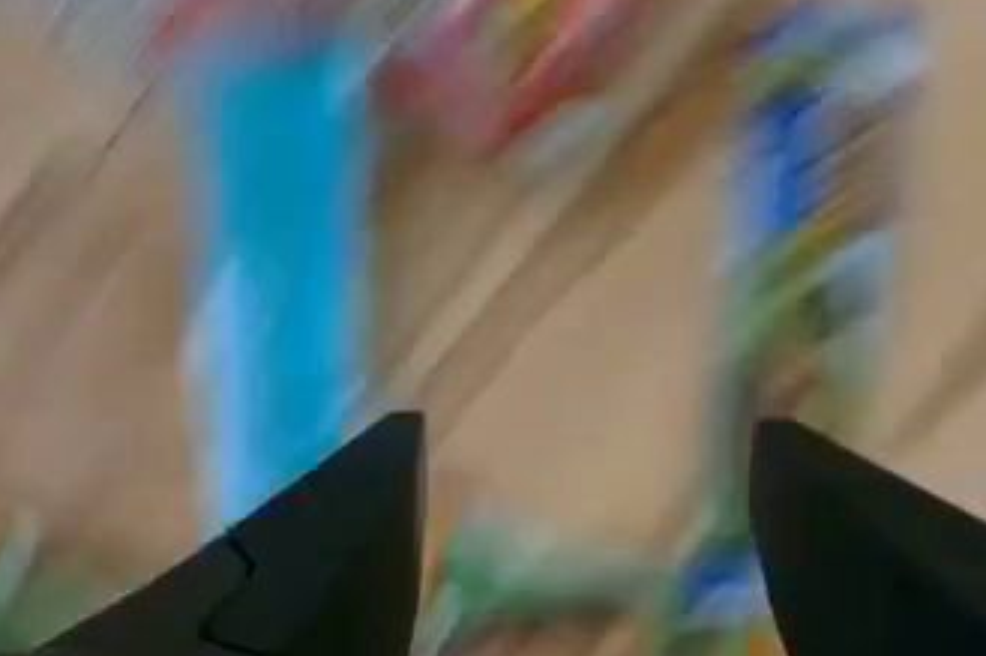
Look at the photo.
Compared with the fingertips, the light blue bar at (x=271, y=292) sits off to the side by 6.2 centimeters to the left.
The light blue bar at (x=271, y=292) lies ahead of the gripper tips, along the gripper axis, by 9.5 centimeters.
